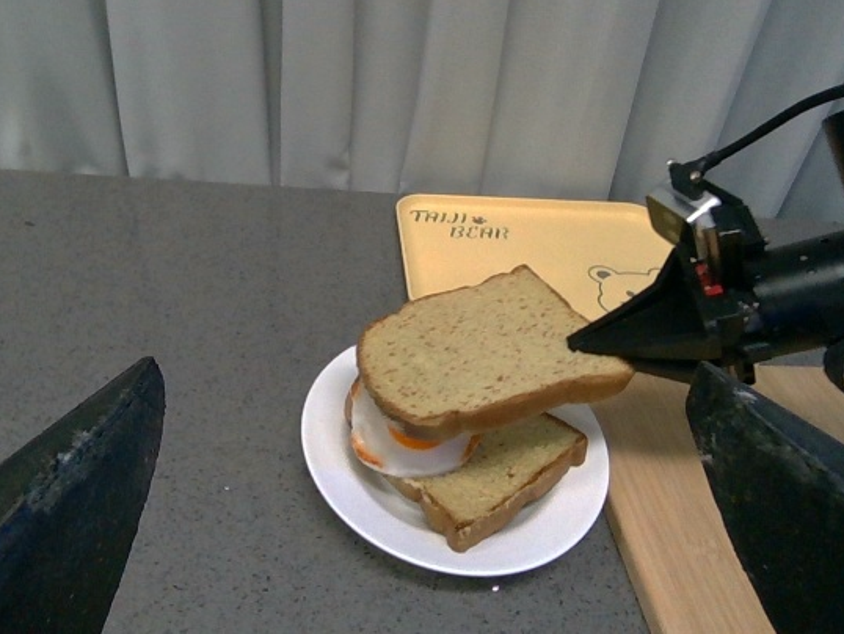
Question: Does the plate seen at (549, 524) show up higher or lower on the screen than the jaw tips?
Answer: Lower.

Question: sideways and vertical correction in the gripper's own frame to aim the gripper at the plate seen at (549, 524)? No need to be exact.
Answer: 10 cm right, 24 cm down.

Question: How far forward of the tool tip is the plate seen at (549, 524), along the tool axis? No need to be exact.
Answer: 16 cm.

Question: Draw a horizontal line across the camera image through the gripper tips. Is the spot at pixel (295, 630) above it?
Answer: No.

